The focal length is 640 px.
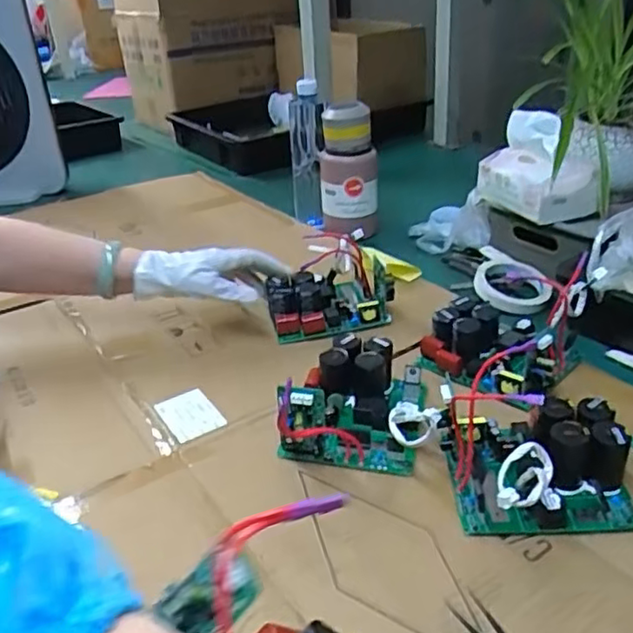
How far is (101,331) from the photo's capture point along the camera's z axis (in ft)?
2.700

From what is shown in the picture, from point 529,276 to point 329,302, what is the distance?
0.904 ft

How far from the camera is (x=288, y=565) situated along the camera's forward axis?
48.2 cm

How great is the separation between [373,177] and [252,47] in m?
0.894

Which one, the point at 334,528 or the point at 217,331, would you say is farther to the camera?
the point at 217,331

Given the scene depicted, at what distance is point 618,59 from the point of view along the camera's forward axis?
2.815 ft

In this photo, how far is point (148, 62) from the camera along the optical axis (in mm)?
1741

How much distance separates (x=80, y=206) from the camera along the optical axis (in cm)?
122.2

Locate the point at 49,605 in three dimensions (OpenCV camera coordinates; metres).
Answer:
(-0.100, 0.108, 0.241)

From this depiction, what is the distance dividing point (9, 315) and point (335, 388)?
1.598ft

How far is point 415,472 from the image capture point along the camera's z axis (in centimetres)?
56.5

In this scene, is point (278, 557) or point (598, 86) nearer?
point (278, 557)

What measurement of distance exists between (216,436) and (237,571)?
0.323m

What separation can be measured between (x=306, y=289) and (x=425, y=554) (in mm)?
361

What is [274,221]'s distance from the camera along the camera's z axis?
3.759ft

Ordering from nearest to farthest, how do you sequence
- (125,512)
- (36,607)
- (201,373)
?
(36,607), (125,512), (201,373)

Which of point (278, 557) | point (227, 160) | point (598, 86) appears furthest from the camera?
point (227, 160)

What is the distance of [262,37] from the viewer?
5.625 feet

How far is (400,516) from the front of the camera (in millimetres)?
527

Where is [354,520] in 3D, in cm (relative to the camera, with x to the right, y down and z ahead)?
(3.0, 16.3, 51.4)

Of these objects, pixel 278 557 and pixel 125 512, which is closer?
pixel 278 557

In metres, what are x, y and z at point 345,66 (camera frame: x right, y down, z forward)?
(0.068, -0.584, 1.507)

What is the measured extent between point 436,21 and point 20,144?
0.938 m
